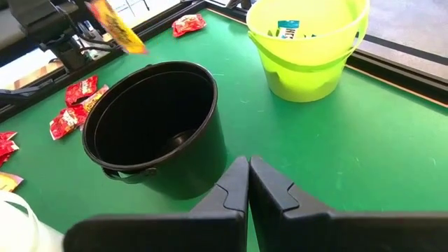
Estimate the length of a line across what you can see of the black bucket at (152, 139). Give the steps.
Actual size ≈ 13.2 cm
Edges: (83, 144), (220, 123)
Size in pixels = sqrt((220 - 83)^2 + (144 - 123)^2) = 139 px
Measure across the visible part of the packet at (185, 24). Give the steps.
Actual size ≈ 7.9 cm
Edges: (173, 29), (202, 18)
Size in pixels = sqrt((202 - 173)^2 + (29 - 18)^2) = 31 px
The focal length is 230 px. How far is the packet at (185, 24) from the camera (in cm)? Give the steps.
Distance = focal length * actual size / size in pixels = 230 * 7.9 / 31 = 58.6 cm
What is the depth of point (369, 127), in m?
0.291
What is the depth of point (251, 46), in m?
0.466
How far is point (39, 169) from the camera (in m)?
0.376
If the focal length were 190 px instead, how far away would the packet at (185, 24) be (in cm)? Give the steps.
Distance = focal length * actual size / size in pixels = 190 * 7.9 / 31 = 48.4 cm
